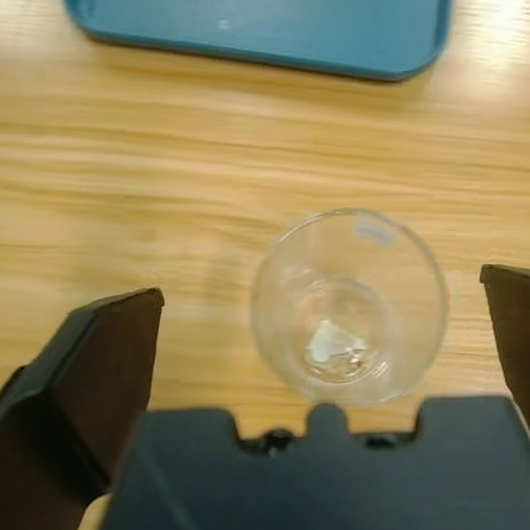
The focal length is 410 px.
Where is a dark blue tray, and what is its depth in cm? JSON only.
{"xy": [360, 17], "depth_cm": 26.0}
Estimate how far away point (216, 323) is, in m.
0.230
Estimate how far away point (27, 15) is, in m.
0.259
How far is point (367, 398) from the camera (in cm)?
21.8
